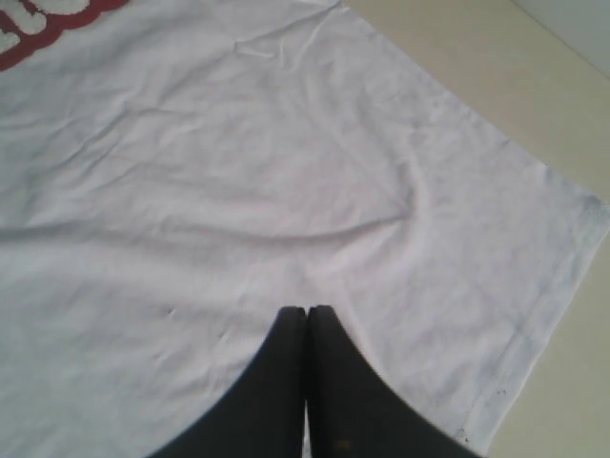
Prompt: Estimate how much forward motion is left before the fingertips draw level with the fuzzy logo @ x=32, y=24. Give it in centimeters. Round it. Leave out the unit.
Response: 24

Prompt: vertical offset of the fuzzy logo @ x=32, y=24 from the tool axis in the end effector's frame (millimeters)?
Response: up 79

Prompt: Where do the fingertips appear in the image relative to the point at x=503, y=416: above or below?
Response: above

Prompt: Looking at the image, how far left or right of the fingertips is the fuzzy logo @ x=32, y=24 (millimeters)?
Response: left 180

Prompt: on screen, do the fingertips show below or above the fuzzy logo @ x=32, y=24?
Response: below

